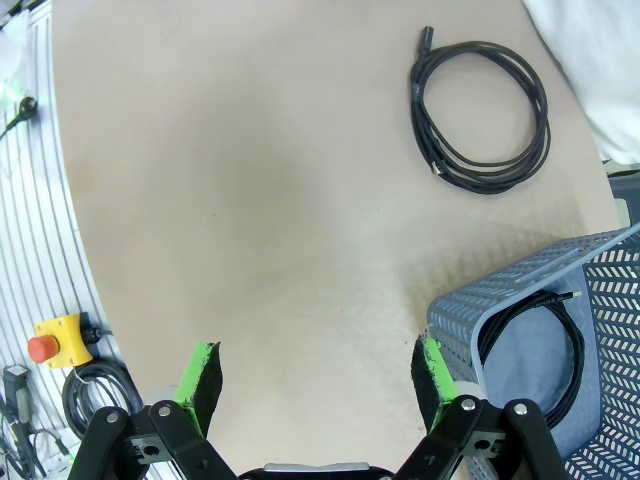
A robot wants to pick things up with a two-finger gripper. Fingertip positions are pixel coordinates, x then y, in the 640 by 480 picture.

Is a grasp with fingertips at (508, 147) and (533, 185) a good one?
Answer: Yes

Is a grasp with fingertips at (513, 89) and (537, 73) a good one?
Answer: Yes

